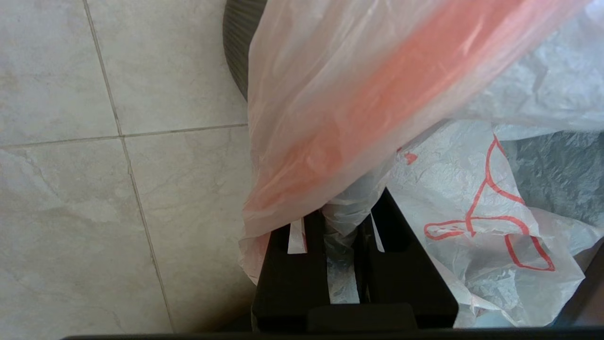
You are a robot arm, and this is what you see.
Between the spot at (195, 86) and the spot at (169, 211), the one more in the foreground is the spot at (195, 86).
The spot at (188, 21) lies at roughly 0.312 meters from the camera.
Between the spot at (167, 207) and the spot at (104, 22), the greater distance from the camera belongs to the spot at (167, 207).
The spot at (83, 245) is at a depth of 0.374 meters.
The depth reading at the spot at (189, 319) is 0.486 meters.
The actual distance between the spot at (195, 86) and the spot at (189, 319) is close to 0.365 meters.
